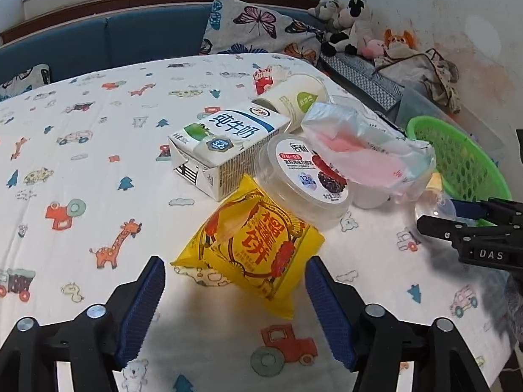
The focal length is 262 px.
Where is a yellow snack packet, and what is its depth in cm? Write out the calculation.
Pixel: (255, 249)
Edge pixels: (207, 219), (296, 288)
Size in pixels = √((296 − 207)² + (288 − 219)²) = 113 px
Real size ≈ 6.9 cm
Depth = focal length × real size / size in pixels = 262 × 6.9 / 113 = 16.0 cm
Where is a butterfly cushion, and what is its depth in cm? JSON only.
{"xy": [259, 29], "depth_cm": 101.9}
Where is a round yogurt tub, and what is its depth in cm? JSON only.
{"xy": [308, 181], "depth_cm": 19.6}
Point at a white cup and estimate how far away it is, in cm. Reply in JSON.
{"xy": [293, 97], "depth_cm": 26.8}
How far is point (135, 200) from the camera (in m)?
0.223
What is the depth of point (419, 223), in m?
0.199
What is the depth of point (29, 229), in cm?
18.9
